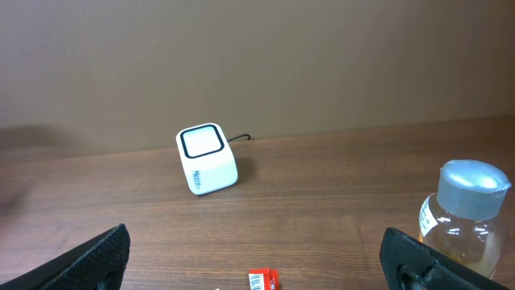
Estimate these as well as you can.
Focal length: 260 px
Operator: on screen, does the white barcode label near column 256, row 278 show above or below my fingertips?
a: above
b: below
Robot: b
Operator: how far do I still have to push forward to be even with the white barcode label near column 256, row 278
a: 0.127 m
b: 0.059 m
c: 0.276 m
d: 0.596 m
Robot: a
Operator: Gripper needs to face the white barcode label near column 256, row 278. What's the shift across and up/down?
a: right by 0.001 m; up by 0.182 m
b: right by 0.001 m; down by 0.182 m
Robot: b
